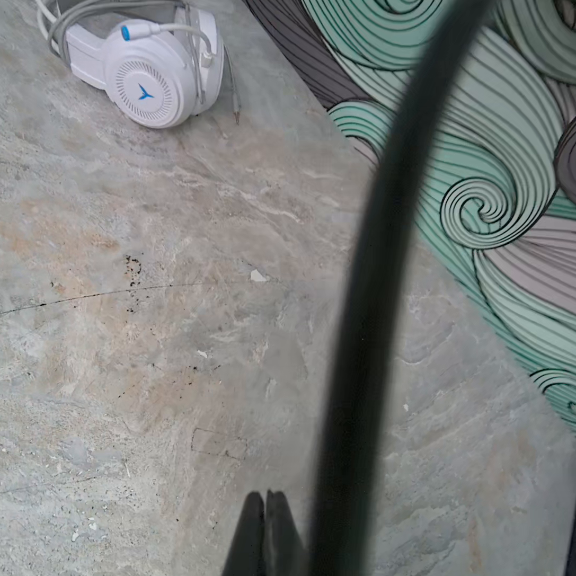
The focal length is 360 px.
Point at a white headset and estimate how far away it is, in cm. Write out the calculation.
Position in the image: (159, 71)
Opposite edges: (62, 60), (229, 60)
Apparent size = 229 - 62 = 167 px
Actual size ~ 17.6 cm
Depth = focal length * actual size / apparent size = 360 * 17.6 / 167 = 37.9 cm
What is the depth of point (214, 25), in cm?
38.6
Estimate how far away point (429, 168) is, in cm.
56.4
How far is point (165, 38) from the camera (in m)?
0.346
